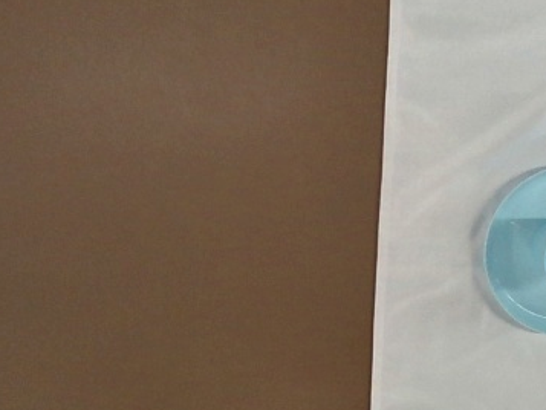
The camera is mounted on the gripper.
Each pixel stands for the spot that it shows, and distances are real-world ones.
The vector from pixel (513, 39) to pixel (335, 302) has a length of 13.1 inches.
distance from pixel (331, 173) to pixel (63, 276) is roughly 12.7 inches
Straight-line distance, pixel (395, 52) to pixel (23, 331): 20.4 inches.
Looking through the camera, pixel (513, 39) is about 23.3 inches away.
Judging by eye, pixel (123, 317) is 27.0 inches from the camera.
When pixel (23, 331) and pixel (395, 52) are compared by camera distance, the farther is pixel (23, 331).
The depth at pixel (63, 276) is 27.1 inches.
